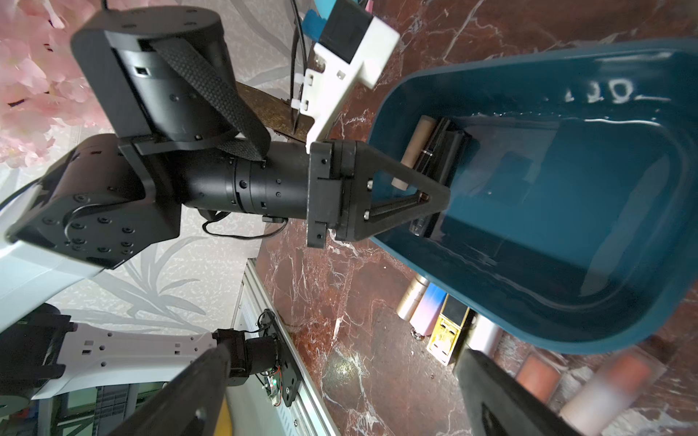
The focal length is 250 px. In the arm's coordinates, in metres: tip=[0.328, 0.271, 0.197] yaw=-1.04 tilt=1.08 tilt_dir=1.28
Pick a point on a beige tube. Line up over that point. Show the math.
Beige tube: pixel (427, 123)
Where the gripper would land: (517, 320)
Offset right in the image ≈ -0.054 m
Offset up in the image ≈ 0.194 m
Image right, in the arm's axes = (cos(yaw), sin(yaw)) = (cos(-1.04), sin(-1.04)) = (0.506, -0.862)
Image up, in the arm's axes = (-sin(yaw), cos(yaw)) = (0.862, 0.506)
Move = offset right · image right + offset up · image up = -0.054 · (0.506, -0.862) + 0.194 · (0.862, 0.506) = (0.140, 0.145) m
Goal = tip + move = (0.328, 0.271) + (0.140, 0.145) = (0.468, 0.416) m
Length of the move = √(0.140² + 0.145²) = 0.202 m
Lined up to begin with (within 0.02 m)? 0.202 ≥ 0.02, so no
